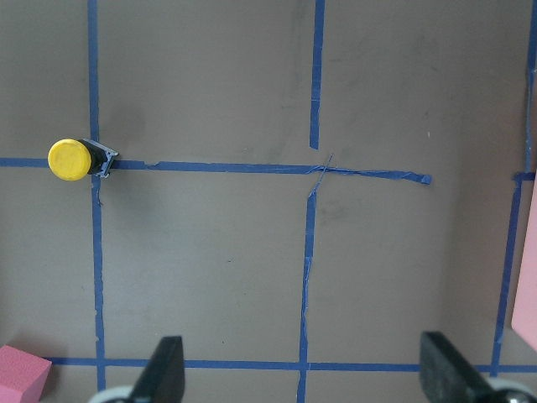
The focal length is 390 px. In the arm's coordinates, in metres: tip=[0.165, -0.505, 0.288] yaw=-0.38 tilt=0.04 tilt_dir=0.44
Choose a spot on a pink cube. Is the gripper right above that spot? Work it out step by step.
Pink cube: pixel (23, 371)
Spot straight below the gripper: (276, 233)
Gap right in the picture ~ -0.289 m
Gap up in the picture ~ -0.144 m
Picture right, in the arm's axes = (cos(yaw), sin(yaw)) = (cos(-0.38), sin(-0.38)) = (0.929, -0.371)
Picture up, in the arm's axes = (-sin(yaw), cos(yaw)) = (0.371, 0.929)
Move = gap right * picture right + gap up * picture up = -0.289 * (0.929, -0.371) + (-0.144) * (0.371, 0.929) = (-0.322, -0.027) m
New position = tip + move = (0.165, -0.505) + (-0.322, -0.027) = (-0.157, -0.532) m
Length of the move = sqrt((-0.322)**2 + (-0.027)**2) = 0.323 m
Lined up (within 0.02 m)? 0.323 >= 0.02, so no
